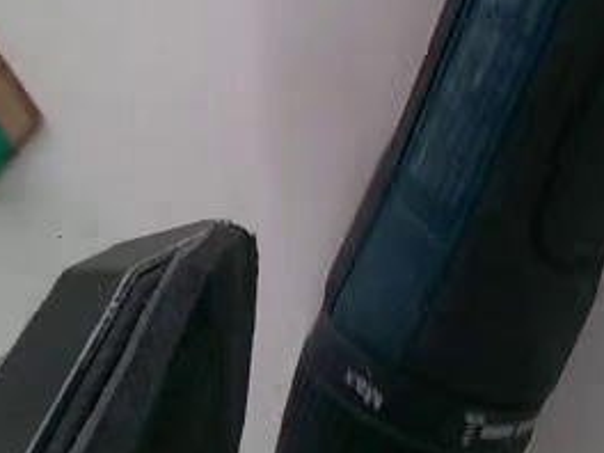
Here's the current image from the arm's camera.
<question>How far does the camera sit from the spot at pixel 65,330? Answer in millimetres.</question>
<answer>73 millimetres</answer>
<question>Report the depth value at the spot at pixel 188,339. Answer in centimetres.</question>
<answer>7.7 centimetres</answer>
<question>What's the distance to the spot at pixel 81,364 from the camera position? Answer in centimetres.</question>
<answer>6.9 centimetres</answer>
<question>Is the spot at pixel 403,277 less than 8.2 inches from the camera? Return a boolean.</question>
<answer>true</answer>
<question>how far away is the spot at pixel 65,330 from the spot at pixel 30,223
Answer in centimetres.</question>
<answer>14.2 centimetres</answer>
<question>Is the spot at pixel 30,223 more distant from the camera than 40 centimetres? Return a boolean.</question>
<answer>false</answer>
